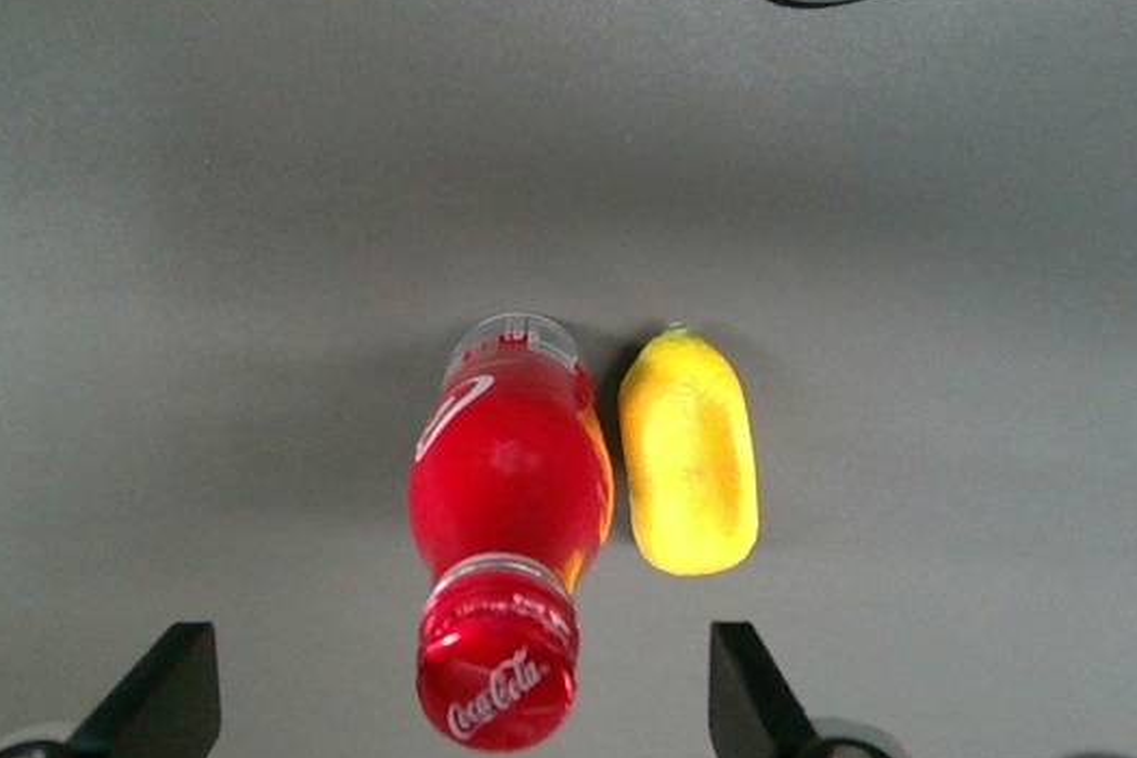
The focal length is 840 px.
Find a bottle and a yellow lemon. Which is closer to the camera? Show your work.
Bottle: pixel (512, 468), depth ≈ 18.1 cm
Yellow lemon: pixel (685, 427), depth ≈ 26.5 cm
Comparison: 18.1 < 26.5
Closer: bottle
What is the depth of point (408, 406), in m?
0.310
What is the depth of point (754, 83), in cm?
27.8
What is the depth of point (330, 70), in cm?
28.2
